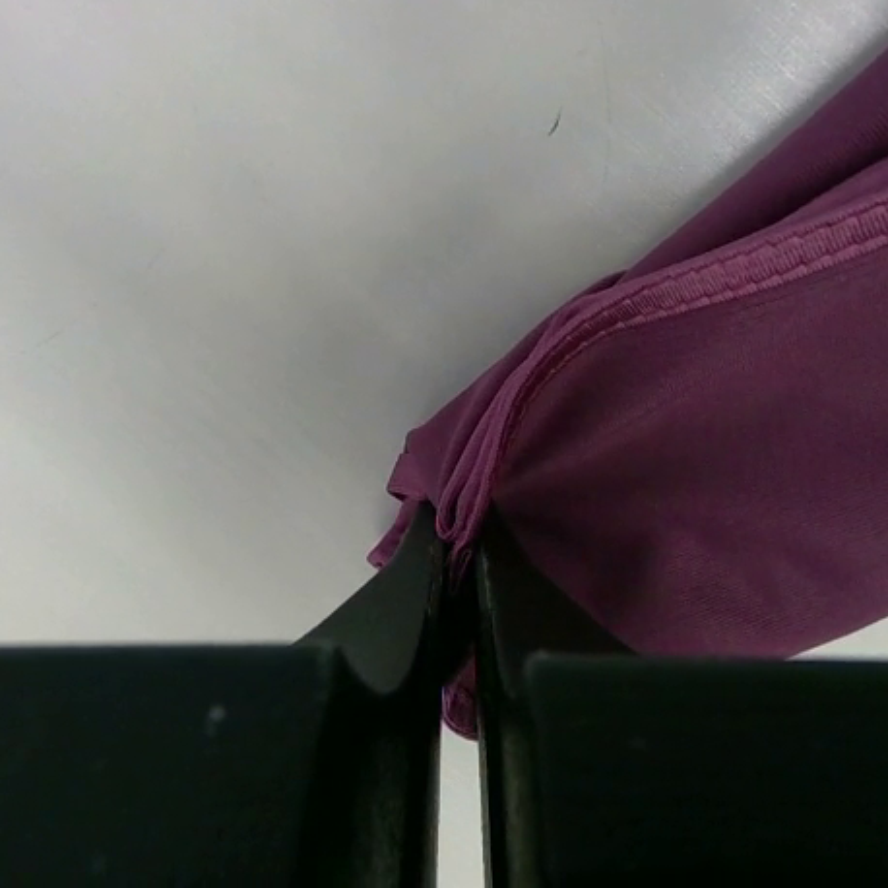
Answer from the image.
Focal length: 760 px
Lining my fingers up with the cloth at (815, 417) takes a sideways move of 6.3 cm to the right.
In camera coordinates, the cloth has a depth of 13.2 cm.
